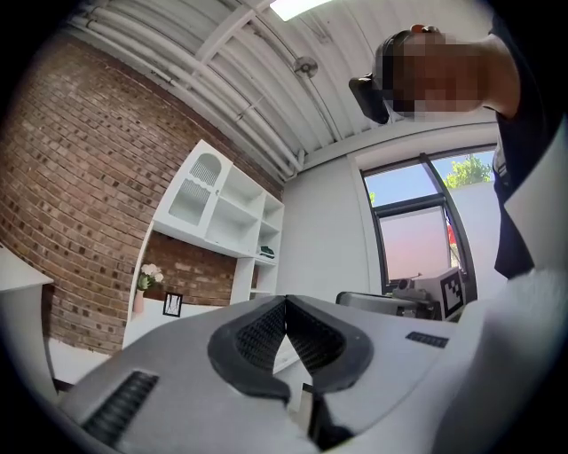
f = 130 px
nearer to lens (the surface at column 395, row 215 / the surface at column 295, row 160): The surface at column 395, row 215.
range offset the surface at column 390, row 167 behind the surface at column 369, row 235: 0.39 m.
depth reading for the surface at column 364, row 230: 1.17 m.
